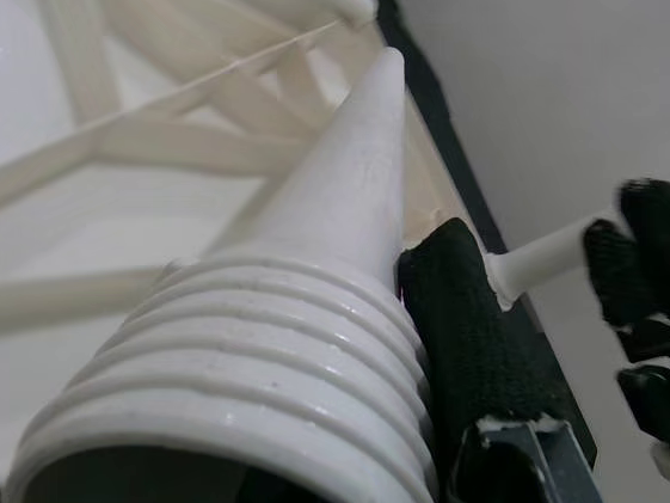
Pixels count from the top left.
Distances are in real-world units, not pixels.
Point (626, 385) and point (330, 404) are one hundred ninety-seven millimetres apart.
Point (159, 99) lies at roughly two hundred fifty-four millimetres from the camera.
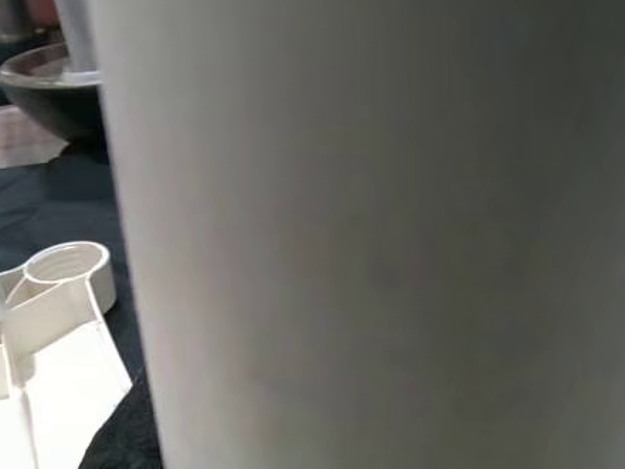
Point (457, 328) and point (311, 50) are twenty-five millimetres apart.
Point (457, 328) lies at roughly forty-eight millimetres from the camera.
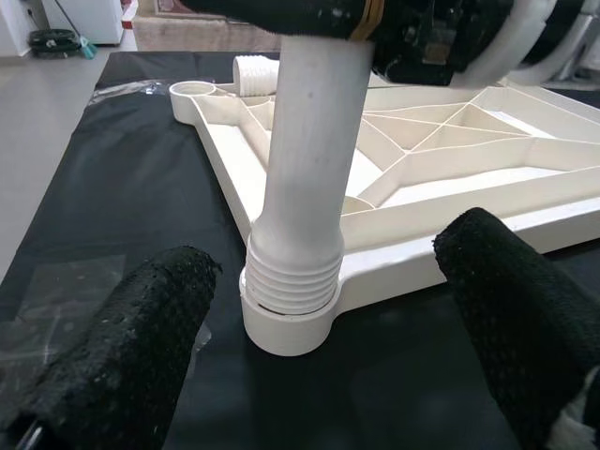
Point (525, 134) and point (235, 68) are three hundred seventeen millimetres apart.
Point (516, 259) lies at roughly seventy-five millimetres from the camera.
